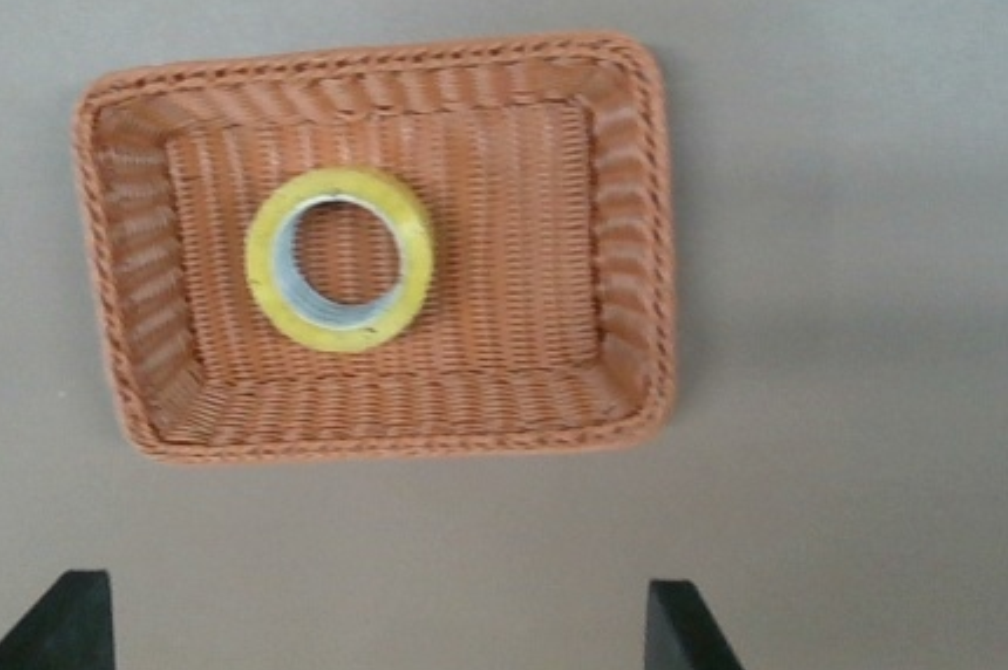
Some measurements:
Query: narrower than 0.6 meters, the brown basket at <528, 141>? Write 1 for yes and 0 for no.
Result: 1
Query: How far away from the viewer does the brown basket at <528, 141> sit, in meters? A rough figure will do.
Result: approx. 0.57 meters
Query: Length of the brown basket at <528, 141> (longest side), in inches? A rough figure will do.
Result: approx. 14 inches
